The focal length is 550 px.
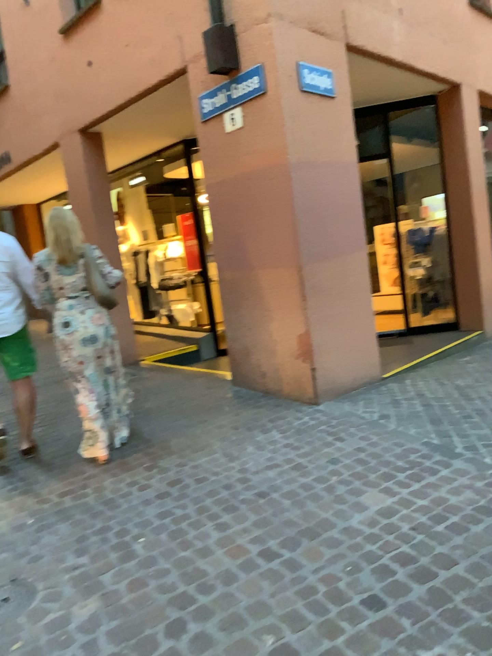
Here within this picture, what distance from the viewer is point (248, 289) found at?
14.5 ft

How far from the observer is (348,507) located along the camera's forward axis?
2.57 meters

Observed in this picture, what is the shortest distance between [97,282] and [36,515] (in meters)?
1.48

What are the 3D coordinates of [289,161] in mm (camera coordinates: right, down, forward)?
(339, -1208, 4148)

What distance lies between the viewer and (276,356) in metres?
4.28

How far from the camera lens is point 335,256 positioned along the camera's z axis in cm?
451

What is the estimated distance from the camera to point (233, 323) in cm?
460

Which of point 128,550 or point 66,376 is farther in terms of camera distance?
point 66,376

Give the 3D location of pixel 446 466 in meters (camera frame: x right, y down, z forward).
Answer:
(1.06, 0.77, 2.88)

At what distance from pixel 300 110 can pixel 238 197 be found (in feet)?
2.75

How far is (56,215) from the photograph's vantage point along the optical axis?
11.6ft

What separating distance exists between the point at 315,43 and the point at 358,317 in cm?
230

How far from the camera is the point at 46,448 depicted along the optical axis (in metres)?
3.78

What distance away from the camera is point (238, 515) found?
2.62 meters

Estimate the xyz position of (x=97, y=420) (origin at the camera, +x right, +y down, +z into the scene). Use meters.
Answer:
(-0.94, 0.64, 3.50)

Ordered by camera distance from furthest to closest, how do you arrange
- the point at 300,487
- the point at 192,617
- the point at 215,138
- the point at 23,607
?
the point at 215,138 → the point at 300,487 → the point at 23,607 → the point at 192,617

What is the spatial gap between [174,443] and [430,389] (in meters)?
2.07

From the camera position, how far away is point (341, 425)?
145 inches

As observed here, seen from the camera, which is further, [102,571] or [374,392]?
[374,392]

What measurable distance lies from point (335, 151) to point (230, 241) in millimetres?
1149

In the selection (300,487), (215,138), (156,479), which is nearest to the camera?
(300,487)

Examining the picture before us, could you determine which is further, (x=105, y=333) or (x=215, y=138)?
(x=215, y=138)

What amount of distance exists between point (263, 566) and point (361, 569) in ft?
1.26
